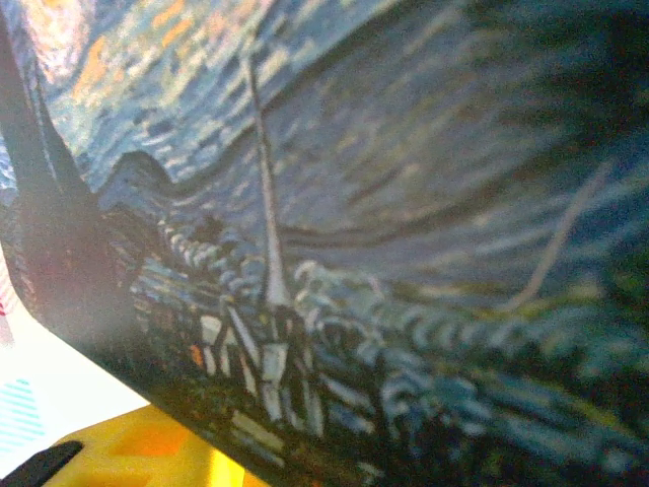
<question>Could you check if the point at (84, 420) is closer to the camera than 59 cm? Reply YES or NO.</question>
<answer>YES</answer>
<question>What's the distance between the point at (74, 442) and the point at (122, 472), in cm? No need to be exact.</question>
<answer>1</answer>
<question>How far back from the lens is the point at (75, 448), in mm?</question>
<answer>61</answer>
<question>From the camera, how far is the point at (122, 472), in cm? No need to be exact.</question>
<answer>6</answer>
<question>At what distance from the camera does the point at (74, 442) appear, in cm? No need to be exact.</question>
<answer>6</answer>
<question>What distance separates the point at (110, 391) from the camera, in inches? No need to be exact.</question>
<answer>12</answer>
